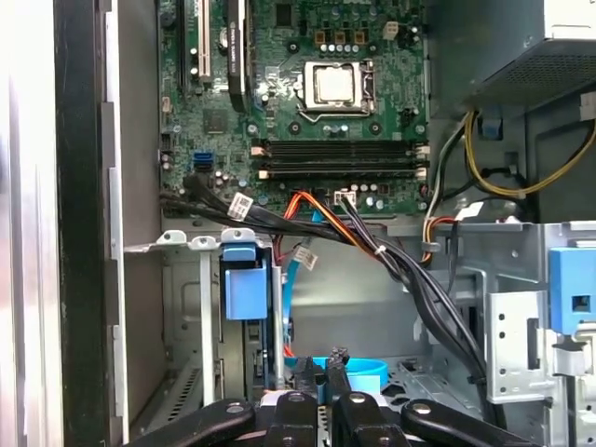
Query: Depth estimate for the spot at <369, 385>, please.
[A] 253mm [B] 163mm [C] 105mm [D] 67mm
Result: [B]
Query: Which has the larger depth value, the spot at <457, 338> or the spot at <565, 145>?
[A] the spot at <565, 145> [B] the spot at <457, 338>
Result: [A]
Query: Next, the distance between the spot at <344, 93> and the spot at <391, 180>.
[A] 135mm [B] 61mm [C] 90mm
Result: [C]
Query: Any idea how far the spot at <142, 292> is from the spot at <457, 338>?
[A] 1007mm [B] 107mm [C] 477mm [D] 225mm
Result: [D]
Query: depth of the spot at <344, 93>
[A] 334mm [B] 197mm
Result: [A]
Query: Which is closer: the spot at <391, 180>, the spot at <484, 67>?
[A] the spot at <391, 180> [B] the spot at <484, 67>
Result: [B]
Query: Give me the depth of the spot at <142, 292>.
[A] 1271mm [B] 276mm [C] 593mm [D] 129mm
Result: [B]
